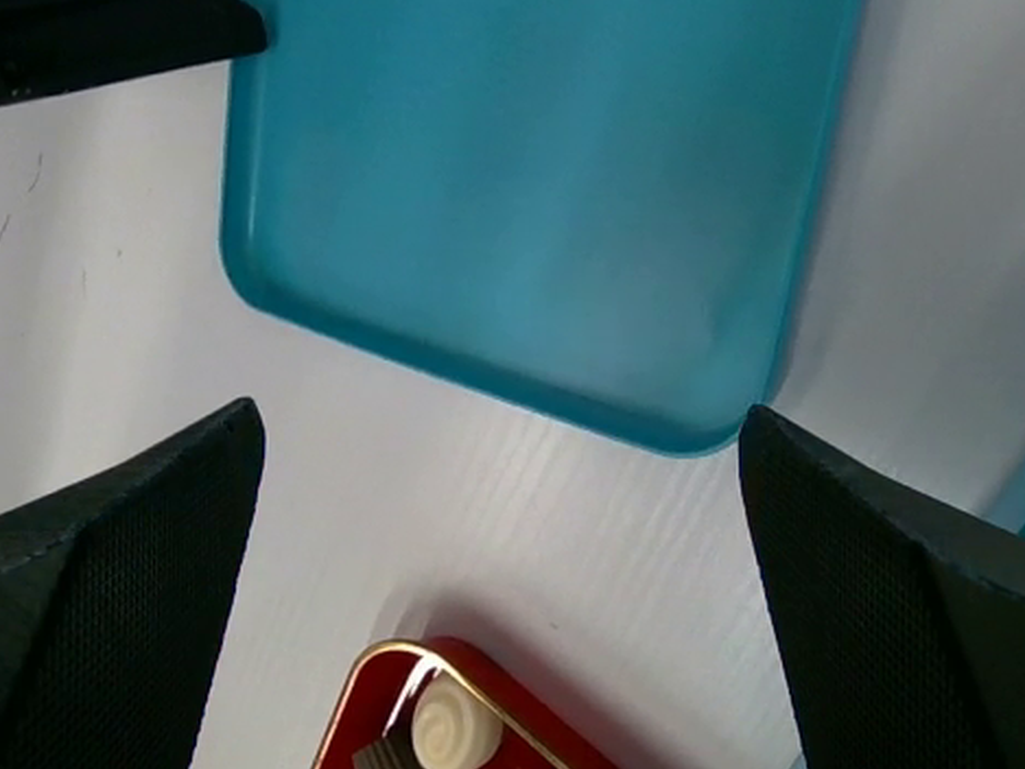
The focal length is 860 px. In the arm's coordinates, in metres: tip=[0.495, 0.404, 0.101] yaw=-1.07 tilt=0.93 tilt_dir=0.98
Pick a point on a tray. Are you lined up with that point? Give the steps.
Tray: pixel (534, 123)
Spot straight below the gripper: (663, 371)
Offset right in the image ~ -0.035 m
Offset up in the image ~ 0.061 m
Image right, in the arm's axes = (cos(yaw), sin(yaw)) = (cos(-1.07), sin(-1.07)) = (0.480, -0.877)
Image up, in the arm's axes = (-sin(yaw), cos(yaw)) = (0.877, 0.480)
Move = offset right * image right + offset up * image up = -0.035 * (0.480, -0.877) + 0.061 * (0.877, 0.480) = (0.037, 0.060) m
New position = tip + move = (0.495, 0.404) + (0.037, 0.060) = (0.532, 0.464) m
Length of the move = sqrt(0.037**2 + 0.060**2) = 0.070 m
Lined up (within 0.02 m)? 0.070 >= 0.02, so no
